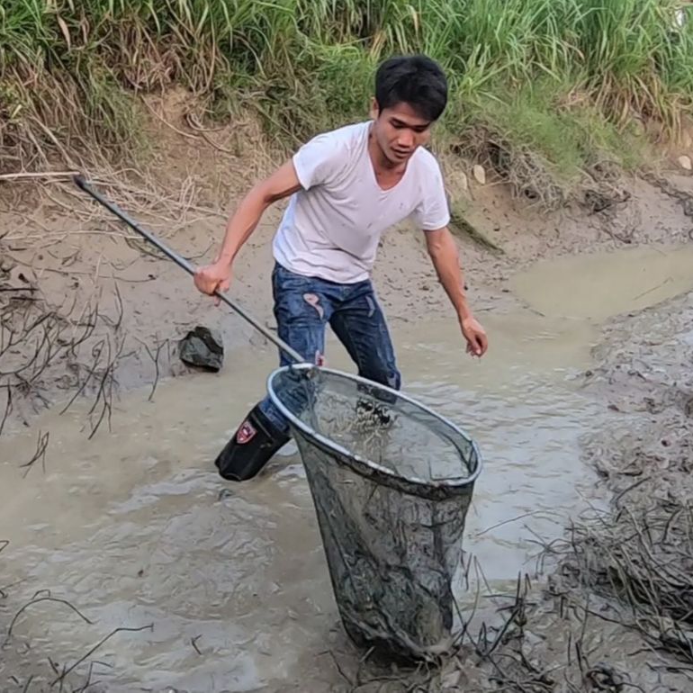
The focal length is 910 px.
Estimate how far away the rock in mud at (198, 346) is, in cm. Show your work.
Edges: (201, 325), (201, 370)
True size ≈ 20.1 cm
Apparent size = 370 − 325 = 45 px
Distance = focal length × true size / apparent size = 910 × 20.1 / 45 = 406.5 cm
